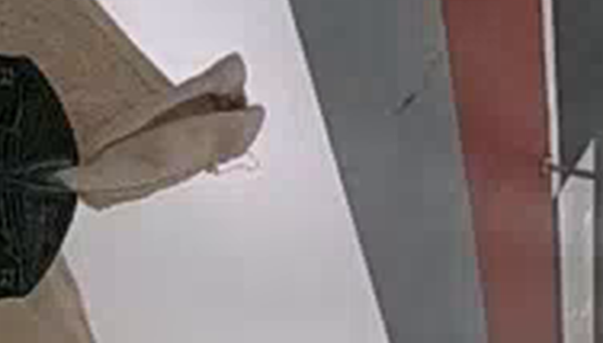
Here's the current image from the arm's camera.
The range from the camera to the surface at column 290, row 136 is 0.64m.
The range from the camera to the surface at column 463, row 277 is 3.09m.
The range from the camera to the surface at column 476, row 235 is 3.10m.
The range from the camera to the surface at column 534, row 242 is 3.69m.
The range from the camera to the surface at column 518, row 84 is 3.11m.
